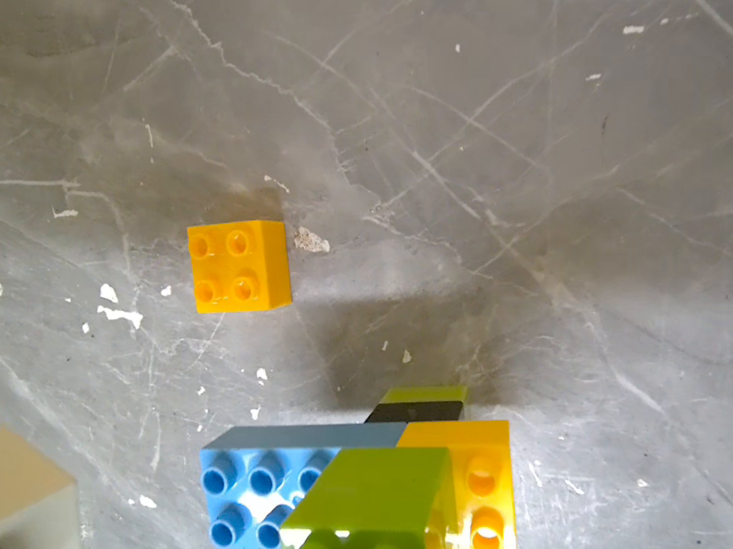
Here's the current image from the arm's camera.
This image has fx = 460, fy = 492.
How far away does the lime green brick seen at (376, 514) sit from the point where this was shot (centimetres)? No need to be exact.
That's 9 cm.
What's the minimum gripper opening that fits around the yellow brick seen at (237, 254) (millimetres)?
Around 36 mm, I'd say.
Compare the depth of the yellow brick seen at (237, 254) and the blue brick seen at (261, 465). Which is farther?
That's the yellow brick.
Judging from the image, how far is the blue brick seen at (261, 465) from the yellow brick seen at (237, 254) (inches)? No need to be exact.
Approximately 3 in.
